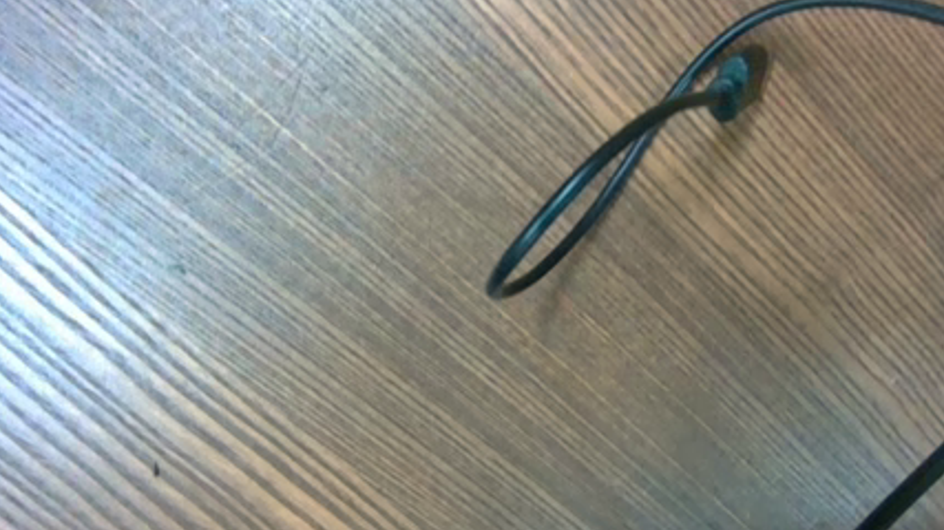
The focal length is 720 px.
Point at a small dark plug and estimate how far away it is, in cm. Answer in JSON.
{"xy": [741, 73], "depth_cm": 19.1}
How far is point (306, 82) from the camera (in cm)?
18.6
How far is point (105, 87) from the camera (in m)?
0.183
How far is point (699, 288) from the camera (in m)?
0.208
